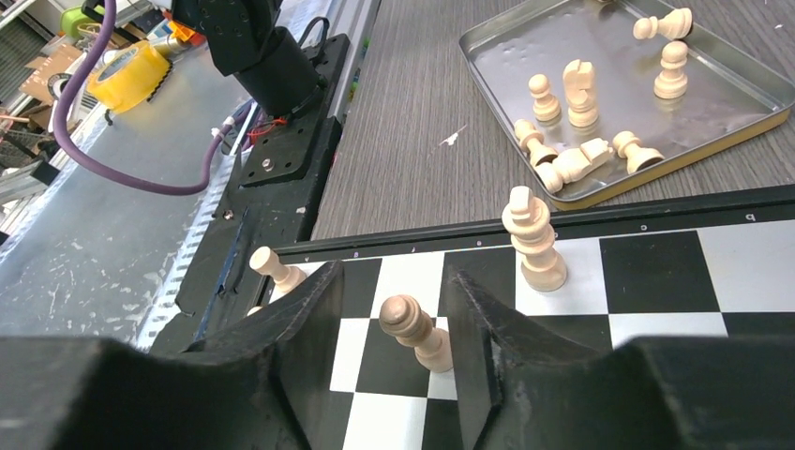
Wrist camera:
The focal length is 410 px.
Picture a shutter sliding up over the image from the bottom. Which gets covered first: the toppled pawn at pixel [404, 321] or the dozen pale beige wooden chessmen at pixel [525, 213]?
The toppled pawn.
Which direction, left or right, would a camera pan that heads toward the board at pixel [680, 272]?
Right.
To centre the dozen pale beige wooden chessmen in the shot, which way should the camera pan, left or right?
Right.
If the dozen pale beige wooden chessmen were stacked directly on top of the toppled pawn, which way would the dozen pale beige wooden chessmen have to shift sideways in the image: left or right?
Left.
